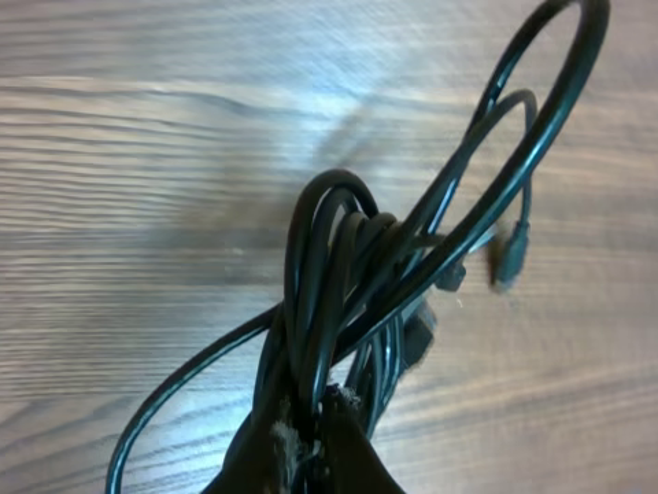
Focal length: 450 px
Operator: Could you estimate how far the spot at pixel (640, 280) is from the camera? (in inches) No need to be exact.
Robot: 11 in
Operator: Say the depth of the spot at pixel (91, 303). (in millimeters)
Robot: 226 mm
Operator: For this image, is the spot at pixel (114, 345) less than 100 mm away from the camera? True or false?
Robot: false
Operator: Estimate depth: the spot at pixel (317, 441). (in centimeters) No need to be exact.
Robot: 8 cm
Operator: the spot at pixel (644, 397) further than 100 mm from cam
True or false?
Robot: true
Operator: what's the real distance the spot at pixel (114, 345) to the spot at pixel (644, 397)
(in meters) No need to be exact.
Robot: 0.33 m
